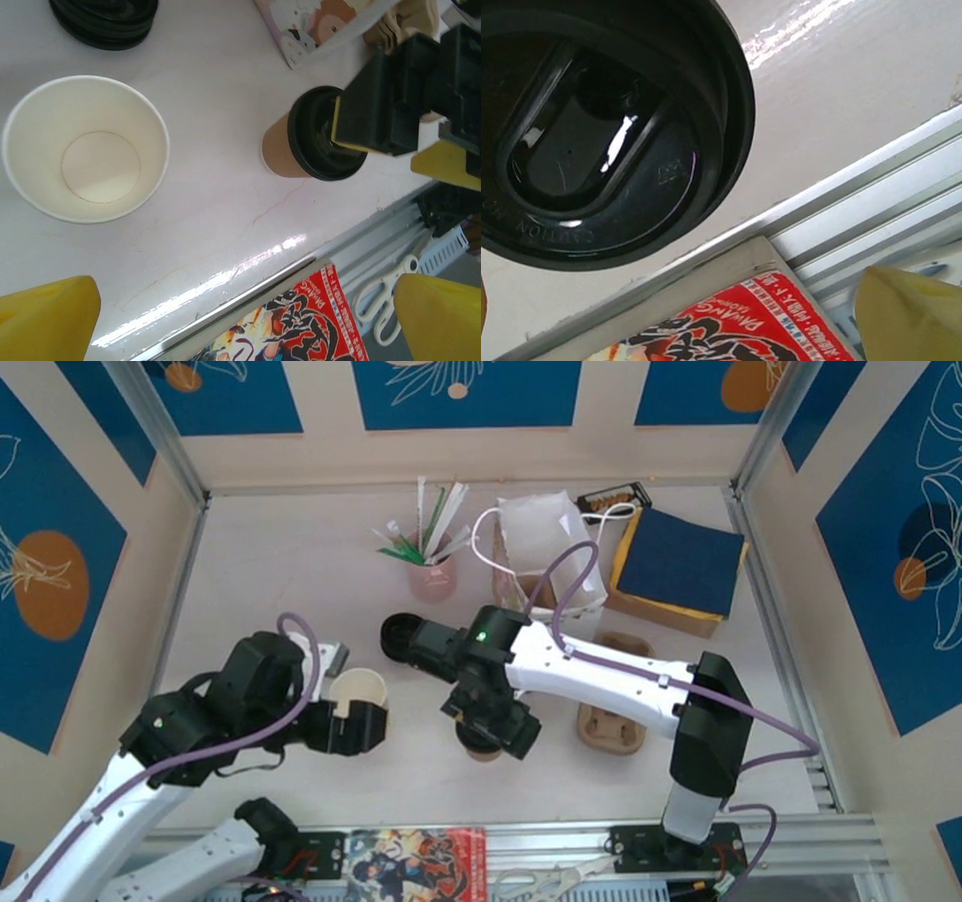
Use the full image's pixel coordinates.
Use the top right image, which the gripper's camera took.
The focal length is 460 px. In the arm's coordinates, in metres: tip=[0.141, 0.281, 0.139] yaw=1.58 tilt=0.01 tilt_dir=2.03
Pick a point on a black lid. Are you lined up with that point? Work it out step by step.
Black lid: pixel (570, 97)
Where the gripper would land: (672, 228)
Error right in the image ≈ -0.021 m
Error up in the image ≈ 0.036 m
Image right, in the arm's axes = (cos(yaw), sin(yaw)) = (cos(1.58), sin(1.58)) = (-0.009, 1.000)
Image up, in the arm's axes = (-sin(yaw), cos(yaw)) = (-1.000, -0.009)
Move = error right × image right + error up × image up = -0.021 × (-0.009, 1.000) + 0.036 × (-1.000, -0.009) = (-0.036, -0.021) m
Goal = tip + move = (0.141, 0.281) + (-0.036, -0.021) = (0.105, 0.260) m
Length of the move = √((-0.036)² + (-0.021)²) = 0.042 m
Lined up (within 0.02 m)? 0.042 ≥ 0.02, so no
